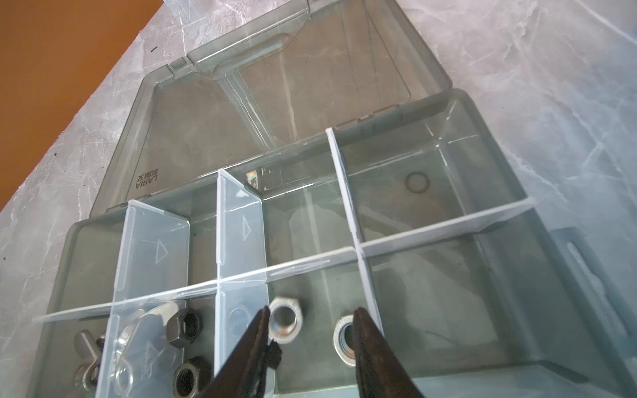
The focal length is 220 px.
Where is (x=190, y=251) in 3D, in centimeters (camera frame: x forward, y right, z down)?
(19.2, -10.4, 4.7)

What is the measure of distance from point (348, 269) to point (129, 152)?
254 millimetres

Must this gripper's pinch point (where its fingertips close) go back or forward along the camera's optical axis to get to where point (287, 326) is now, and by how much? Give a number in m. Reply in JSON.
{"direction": "forward", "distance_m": 0.052}

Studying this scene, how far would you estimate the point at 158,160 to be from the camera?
9.70 inches

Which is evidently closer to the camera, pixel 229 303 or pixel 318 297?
pixel 229 303

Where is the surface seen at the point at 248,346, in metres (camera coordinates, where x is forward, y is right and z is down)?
(0.072, -0.020, 0.046)

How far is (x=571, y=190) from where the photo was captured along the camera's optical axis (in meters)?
0.13

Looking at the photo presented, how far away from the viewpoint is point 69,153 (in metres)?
0.32

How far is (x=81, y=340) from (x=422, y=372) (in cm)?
22.7

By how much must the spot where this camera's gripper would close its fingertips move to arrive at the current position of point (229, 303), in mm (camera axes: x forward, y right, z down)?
(22, -41, 3)

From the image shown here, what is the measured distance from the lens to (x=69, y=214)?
0.884 ft

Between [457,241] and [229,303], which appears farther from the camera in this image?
[457,241]

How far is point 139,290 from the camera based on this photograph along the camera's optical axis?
0.475ft

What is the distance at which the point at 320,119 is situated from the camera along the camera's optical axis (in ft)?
0.66

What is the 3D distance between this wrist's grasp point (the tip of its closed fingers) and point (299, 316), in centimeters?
5.5

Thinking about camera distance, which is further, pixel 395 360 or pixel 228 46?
pixel 228 46

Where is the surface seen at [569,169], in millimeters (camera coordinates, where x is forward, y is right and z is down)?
(134, 155, -13)

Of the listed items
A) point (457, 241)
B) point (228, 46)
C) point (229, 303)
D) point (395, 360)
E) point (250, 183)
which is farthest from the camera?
point (228, 46)

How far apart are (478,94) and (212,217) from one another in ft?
0.76

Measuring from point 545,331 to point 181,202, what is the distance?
225mm

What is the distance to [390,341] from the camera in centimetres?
13.0

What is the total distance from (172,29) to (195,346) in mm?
406

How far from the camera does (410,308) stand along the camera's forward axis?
0.434 feet

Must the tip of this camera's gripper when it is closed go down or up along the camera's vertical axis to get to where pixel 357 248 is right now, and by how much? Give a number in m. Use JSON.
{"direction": "up", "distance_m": 0.028}

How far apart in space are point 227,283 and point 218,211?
0.123ft

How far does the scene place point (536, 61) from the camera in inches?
6.33

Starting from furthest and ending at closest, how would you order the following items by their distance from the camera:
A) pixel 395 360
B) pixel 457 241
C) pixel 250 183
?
pixel 250 183 > pixel 457 241 > pixel 395 360
